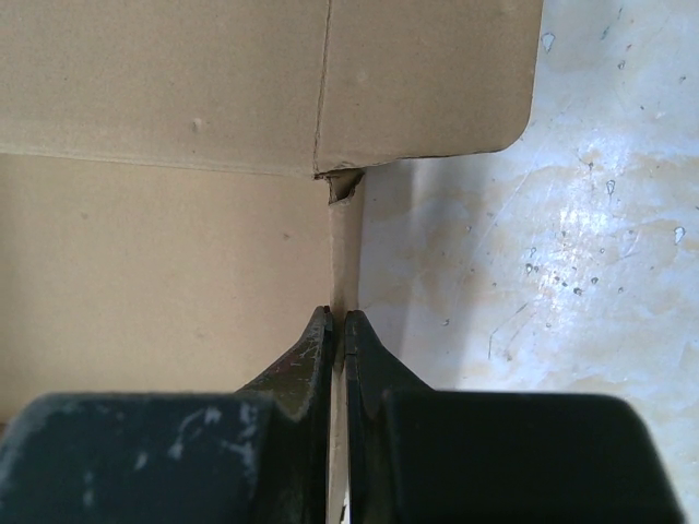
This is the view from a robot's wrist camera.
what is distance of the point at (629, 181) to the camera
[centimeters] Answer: 15.3 centimeters.
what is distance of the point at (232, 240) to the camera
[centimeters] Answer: 20.0 centimeters.
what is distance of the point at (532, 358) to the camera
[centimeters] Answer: 18.5 centimeters.
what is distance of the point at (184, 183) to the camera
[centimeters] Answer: 19.6 centimeters.
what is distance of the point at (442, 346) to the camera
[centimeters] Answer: 19.5 centimeters.
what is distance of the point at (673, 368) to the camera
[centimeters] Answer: 16.9 centimeters.
